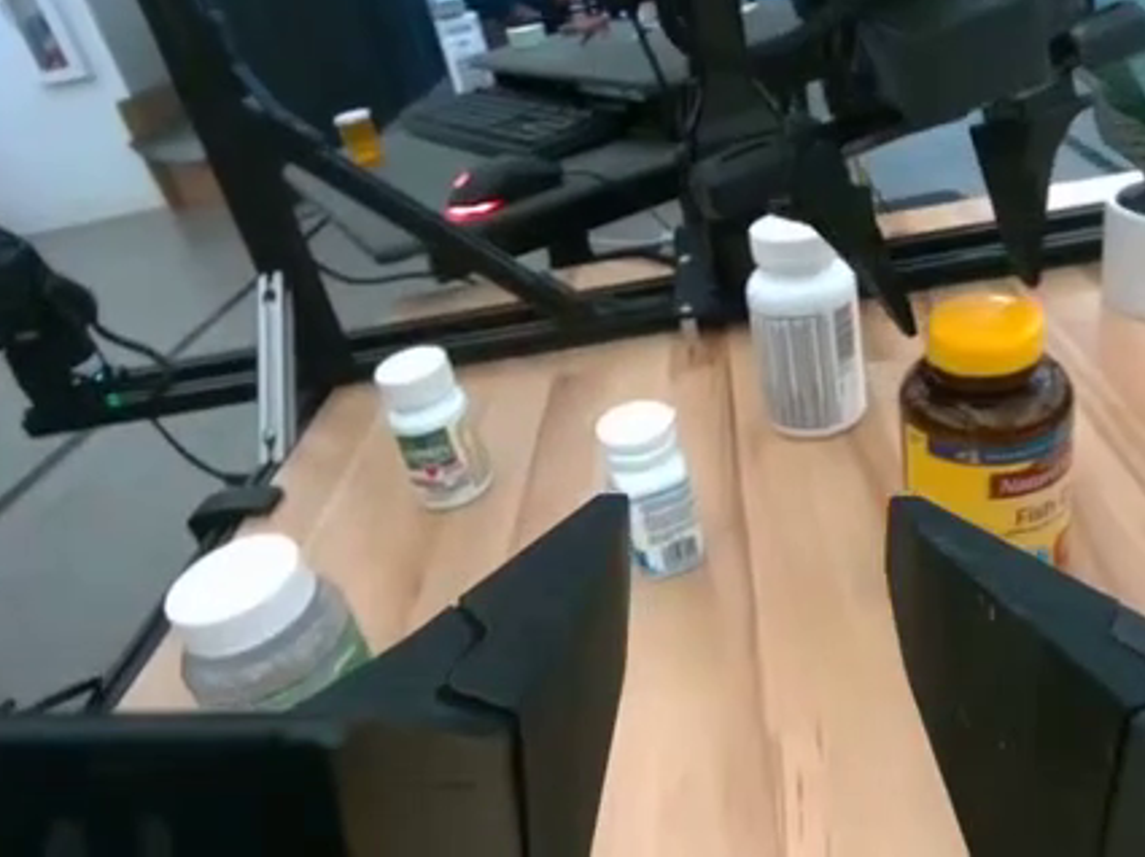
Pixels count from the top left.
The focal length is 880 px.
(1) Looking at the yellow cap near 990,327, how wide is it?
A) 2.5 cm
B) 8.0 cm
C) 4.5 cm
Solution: C
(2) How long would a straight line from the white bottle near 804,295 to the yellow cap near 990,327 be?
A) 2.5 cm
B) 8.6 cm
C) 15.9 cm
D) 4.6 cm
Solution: C
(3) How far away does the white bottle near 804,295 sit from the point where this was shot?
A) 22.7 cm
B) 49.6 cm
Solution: B
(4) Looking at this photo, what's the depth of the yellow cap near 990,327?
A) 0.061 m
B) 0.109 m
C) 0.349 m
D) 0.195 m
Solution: C
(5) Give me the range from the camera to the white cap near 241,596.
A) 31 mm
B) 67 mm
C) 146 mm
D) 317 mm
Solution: D
